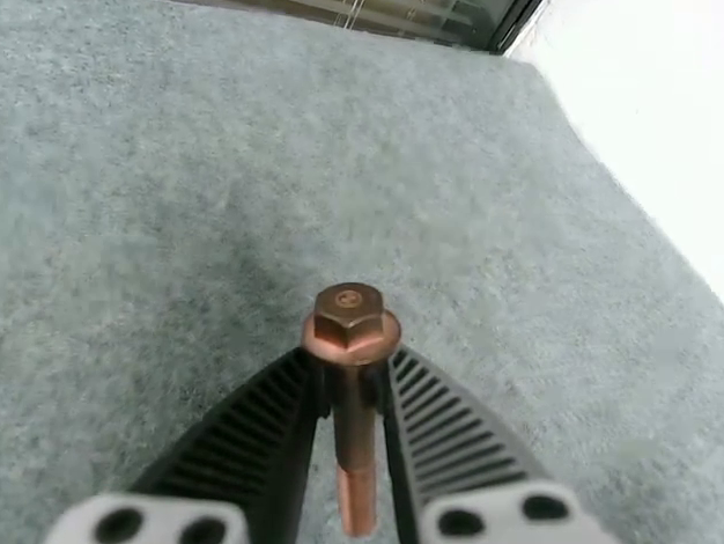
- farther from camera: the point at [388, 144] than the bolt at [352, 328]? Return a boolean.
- True
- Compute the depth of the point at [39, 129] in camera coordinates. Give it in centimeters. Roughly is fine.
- 25 cm
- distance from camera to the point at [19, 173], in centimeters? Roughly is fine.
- 23 cm
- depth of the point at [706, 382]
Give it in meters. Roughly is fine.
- 0.35 m
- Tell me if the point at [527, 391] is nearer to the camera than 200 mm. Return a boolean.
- False
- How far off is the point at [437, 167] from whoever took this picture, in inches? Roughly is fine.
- 14 in
